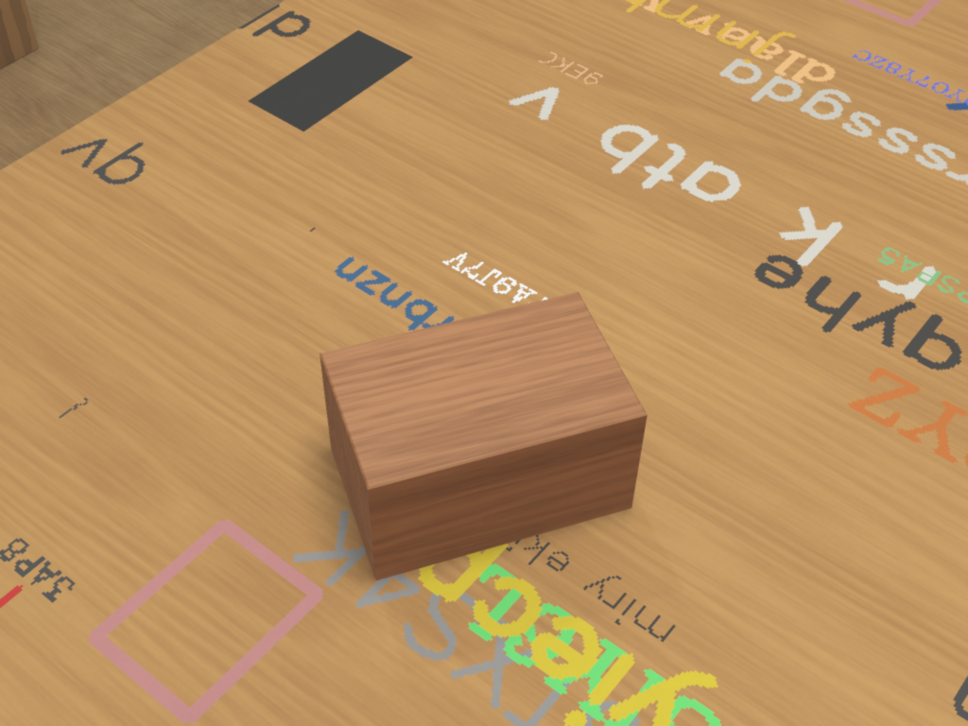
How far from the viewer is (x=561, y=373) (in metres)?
0.230

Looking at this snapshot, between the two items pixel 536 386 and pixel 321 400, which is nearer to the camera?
pixel 536 386

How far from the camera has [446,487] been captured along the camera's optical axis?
0.220 meters

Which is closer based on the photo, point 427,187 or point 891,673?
point 891,673

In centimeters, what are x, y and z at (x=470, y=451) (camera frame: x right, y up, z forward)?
(-0.2, -1.5, 21.8)

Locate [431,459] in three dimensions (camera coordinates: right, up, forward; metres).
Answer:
(-0.009, -0.016, 0.217)

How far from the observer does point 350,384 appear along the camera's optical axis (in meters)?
0.228

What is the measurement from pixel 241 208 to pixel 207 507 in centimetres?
8.6

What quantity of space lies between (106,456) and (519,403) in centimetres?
8.5

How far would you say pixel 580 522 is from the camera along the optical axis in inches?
9.53

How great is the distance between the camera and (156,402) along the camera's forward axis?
10.29 inches

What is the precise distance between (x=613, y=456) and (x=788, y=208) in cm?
10.4

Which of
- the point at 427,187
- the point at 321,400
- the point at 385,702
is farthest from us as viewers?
the point at 427,187

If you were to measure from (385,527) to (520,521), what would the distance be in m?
0.027

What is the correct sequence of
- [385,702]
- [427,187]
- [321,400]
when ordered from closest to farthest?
[385,702] → [321,400] → [427,187]

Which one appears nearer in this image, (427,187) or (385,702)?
(385,702)

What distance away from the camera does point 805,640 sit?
226mm

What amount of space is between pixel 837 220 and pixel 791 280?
2.5cm

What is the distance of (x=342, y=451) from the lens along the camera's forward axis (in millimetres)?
235

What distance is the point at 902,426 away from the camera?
260 mm

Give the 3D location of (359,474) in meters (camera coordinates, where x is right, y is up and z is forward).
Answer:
(-0.021, -0.019, 0.218)

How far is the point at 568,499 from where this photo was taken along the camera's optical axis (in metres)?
0.235
